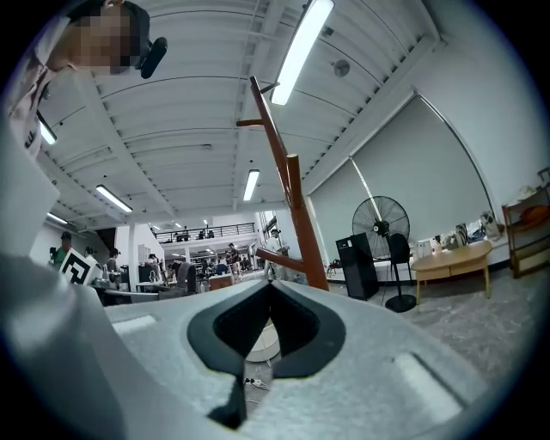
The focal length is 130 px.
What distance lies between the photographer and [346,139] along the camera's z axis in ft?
6.882

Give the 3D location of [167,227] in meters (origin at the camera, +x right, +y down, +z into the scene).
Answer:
(-4.478, 0.378, 4.559)

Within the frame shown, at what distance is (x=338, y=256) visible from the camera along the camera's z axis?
9.555 ft

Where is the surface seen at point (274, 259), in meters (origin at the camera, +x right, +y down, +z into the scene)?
(0.001, 0.070, 0.212)

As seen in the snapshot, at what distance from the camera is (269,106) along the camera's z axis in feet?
4.759

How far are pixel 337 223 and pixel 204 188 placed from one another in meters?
3.274

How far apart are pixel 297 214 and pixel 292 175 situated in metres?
0.071

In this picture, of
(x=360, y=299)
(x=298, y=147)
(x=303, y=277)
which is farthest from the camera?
(x=303, y=277)

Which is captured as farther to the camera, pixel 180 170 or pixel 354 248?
pixel 180 170

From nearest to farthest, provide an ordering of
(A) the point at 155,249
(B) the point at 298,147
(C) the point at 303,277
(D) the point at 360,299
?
(D) the point at 360,299, (B) the point at 298,147, (C) the point at 303,277, (A) the point at 155,249

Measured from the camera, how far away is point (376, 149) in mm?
1801

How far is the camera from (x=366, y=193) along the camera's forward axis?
215.9 centimetres

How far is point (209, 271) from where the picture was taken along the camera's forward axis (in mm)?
4893

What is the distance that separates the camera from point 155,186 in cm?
221.7

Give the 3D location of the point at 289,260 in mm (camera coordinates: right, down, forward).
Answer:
(25, 71, 209)

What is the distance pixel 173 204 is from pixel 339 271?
4.628 metres

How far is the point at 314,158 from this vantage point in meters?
2.755

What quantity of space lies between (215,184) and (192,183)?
0.509 meters

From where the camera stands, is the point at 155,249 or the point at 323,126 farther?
the point at 155,249

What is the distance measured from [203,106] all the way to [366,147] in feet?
9.018

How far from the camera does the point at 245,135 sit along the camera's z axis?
67.19 inches

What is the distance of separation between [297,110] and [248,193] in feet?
6.375

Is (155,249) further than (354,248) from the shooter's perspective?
Yes
